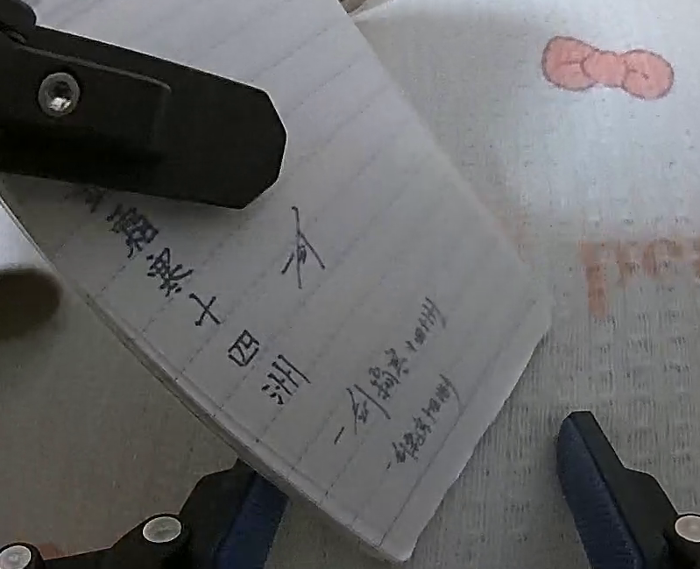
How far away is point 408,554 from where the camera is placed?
106mm

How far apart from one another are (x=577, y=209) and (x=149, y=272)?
11.8 cm

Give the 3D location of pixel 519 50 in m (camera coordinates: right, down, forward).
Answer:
(0.063, -0.091, 0.188)

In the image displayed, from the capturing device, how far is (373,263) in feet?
0.350

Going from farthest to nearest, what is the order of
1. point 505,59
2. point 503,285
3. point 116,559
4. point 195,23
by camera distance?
point 505,59, point 503,285, point 195,23, point 116,559

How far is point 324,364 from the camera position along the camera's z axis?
9.7 cm

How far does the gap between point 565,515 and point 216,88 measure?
110 millimetres

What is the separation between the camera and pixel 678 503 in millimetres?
98

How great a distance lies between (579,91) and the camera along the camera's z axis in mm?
170

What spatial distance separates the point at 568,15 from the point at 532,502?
19.4 centimetres

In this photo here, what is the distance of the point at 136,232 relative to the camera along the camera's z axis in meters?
0.079

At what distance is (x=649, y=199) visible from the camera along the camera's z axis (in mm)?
141

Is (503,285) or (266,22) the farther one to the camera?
(503,285)

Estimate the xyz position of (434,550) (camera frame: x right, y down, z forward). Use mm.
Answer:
(17, 59, 109)

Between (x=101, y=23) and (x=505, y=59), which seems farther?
(x=505, y=59)

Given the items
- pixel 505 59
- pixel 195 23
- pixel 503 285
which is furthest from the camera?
pixel 505 59

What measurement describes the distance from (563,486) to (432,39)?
17.3cm

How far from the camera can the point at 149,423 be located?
0.459 ft

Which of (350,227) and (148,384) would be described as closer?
(350,227)

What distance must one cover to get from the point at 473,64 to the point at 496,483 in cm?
14.9

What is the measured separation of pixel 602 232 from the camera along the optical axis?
0.458 ft

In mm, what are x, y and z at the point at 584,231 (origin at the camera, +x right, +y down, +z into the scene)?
(65, -15, 141)

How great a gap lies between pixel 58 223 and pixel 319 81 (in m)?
0.059
